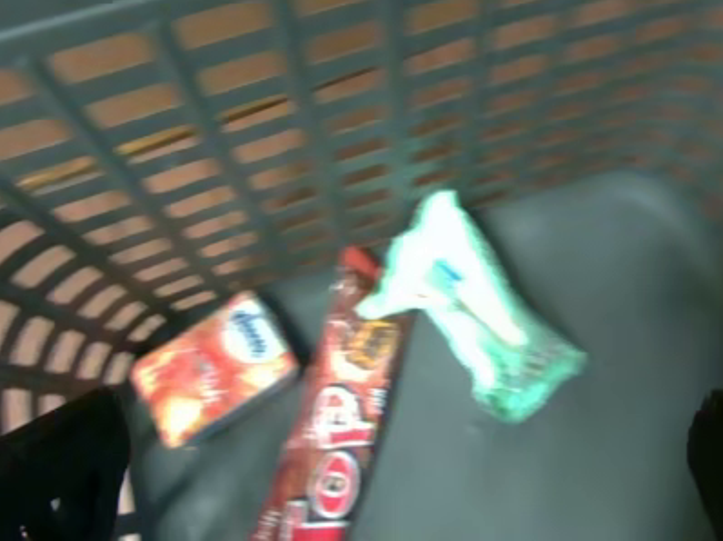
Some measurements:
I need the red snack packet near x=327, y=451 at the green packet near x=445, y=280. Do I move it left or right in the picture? right
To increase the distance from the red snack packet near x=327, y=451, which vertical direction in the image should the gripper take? up
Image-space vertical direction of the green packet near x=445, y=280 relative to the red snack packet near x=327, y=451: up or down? up
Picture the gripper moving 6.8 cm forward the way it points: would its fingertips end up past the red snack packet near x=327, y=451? no
